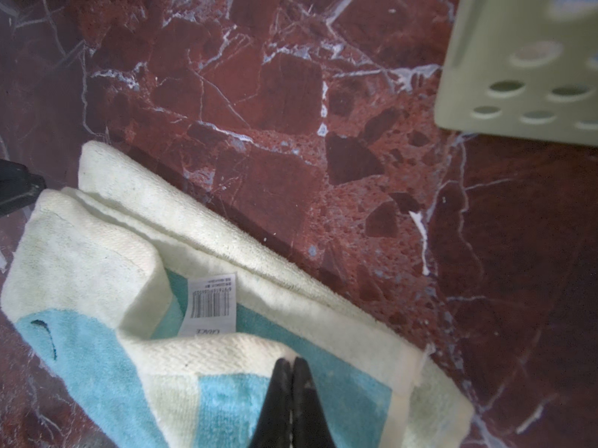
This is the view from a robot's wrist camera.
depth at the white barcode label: 12.6 cm
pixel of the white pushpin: no white pushpin in view
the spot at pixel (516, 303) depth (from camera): 10.4 cm
